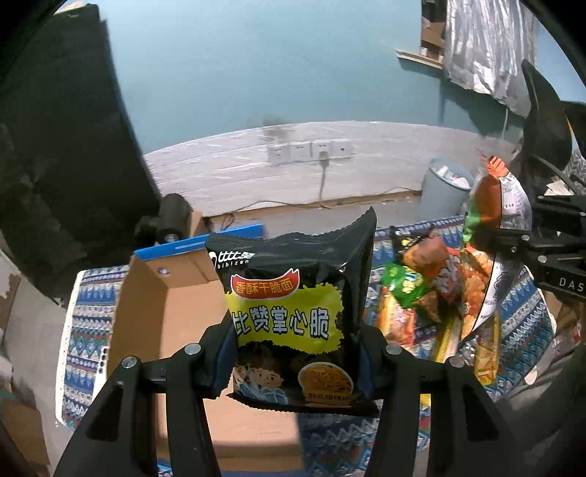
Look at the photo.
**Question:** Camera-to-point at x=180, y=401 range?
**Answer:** 5.0 centimeters

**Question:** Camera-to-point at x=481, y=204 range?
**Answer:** 14.1 centimeters

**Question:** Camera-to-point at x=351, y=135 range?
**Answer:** 79.9 centimeters

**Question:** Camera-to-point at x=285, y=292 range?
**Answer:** 9.2 centimeters

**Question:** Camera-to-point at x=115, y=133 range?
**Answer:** 50.9 centimeters

